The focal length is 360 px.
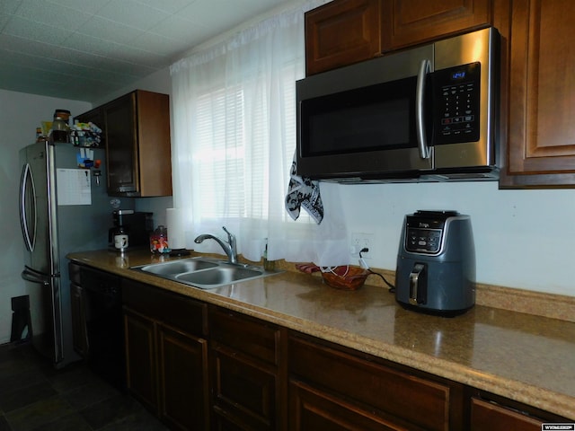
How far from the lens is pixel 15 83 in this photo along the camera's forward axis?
3229 millimetres

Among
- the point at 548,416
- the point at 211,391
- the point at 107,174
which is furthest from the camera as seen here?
the point at 107,174

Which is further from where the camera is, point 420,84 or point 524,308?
point 524,308

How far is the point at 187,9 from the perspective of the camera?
201 cm

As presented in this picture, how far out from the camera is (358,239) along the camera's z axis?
5.82 ft

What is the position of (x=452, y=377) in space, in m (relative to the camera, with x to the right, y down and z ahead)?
(0.41, 0.40, 0.90)

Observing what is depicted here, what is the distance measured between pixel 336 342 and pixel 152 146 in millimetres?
2225

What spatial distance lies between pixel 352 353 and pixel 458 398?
0.31 m

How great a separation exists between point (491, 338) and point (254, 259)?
1.29 m

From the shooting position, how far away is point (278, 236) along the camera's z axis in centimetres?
191

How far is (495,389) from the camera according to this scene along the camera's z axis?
32.8 inches

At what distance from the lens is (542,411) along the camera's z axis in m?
0.79

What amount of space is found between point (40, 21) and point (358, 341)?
97.8 inches

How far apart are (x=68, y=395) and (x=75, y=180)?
5.09ft

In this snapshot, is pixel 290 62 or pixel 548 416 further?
pixel 290 62

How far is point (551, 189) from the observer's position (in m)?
1.23

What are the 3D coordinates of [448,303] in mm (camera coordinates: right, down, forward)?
(540, 293, 1212)

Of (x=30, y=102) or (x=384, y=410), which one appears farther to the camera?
(x=30, y=102)

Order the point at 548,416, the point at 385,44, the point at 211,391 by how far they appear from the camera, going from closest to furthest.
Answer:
the point at 548,416 < the point at 385,44 < the point at 211,391

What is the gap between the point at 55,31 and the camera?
2264 mm

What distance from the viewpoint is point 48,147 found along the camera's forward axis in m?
2.69

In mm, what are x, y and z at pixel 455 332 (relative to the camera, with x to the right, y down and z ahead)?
(517, 360, 1110)

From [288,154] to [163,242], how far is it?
140 centimetres
